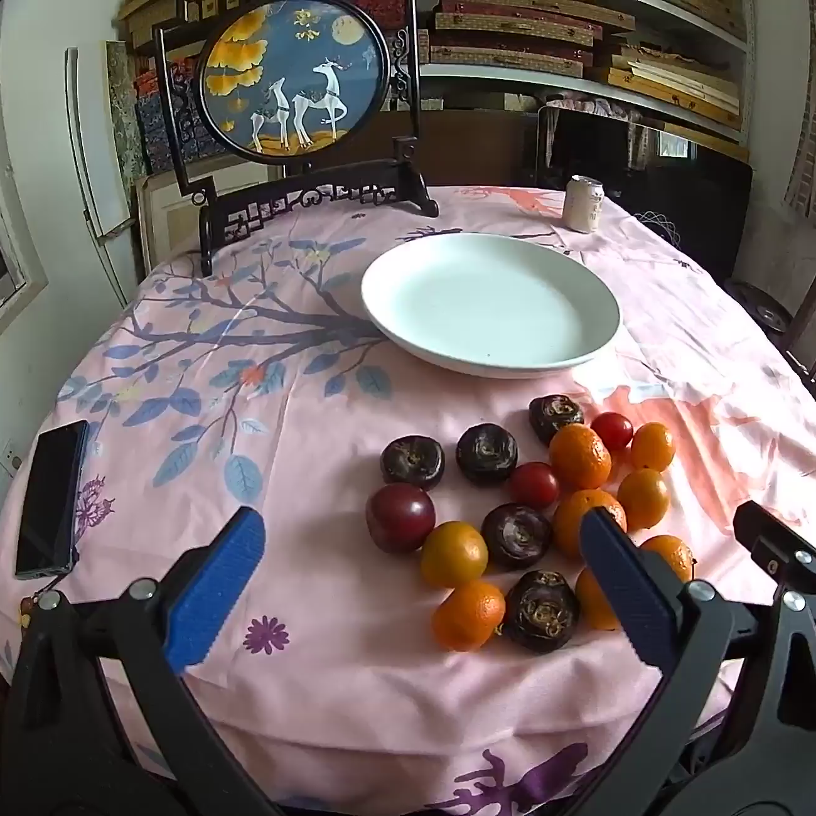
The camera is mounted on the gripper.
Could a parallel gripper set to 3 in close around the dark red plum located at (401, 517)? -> Yes.
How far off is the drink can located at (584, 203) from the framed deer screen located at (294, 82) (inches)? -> 19.5 in.
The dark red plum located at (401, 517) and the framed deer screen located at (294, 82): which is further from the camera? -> The framed deer screen.
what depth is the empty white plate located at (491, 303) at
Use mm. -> 386 mm.
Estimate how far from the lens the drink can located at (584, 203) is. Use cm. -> 52.6 cm.
